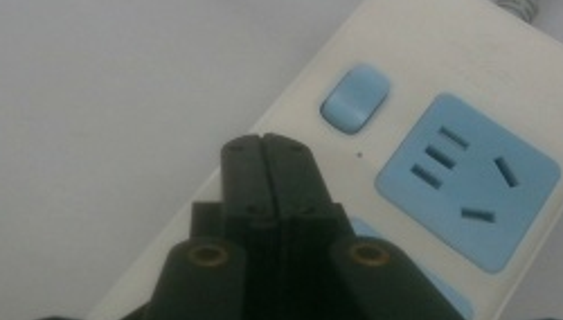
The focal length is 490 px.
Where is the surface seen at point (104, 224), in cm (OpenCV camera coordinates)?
(-5.3, 1.9, 14.1)

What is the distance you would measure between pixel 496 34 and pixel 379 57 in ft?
0.112

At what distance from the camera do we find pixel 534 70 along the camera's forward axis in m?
0.138

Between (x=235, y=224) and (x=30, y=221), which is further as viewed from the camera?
(x=30, y=221)

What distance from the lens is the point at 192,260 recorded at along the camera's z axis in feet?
0.225

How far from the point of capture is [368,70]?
131 millimetres

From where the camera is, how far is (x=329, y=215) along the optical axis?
78 millimetres

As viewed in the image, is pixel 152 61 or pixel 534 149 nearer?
pixel 534 149

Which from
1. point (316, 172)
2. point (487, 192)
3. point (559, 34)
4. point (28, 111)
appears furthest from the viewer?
point (559, 34)

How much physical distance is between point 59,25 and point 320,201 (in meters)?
0.127

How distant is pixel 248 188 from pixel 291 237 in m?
0.012

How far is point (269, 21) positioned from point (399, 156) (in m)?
0.073

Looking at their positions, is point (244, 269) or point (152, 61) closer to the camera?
point (244, 269)

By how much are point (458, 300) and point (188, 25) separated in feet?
0.383

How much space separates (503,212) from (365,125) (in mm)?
37

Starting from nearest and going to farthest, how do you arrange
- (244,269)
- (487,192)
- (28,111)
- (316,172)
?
(244,269) → (316,172) → (487,192) → (28,111)

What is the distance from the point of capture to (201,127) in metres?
0.154

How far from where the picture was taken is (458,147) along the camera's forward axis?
0.127 meters

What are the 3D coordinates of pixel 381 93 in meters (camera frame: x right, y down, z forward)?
(0.025, -0.017, 0.129)

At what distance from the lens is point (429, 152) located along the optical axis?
126 mm

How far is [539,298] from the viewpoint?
5.87 inches

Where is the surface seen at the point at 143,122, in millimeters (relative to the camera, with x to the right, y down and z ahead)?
(-44, -12, 153)

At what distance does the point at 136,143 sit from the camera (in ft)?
0.493
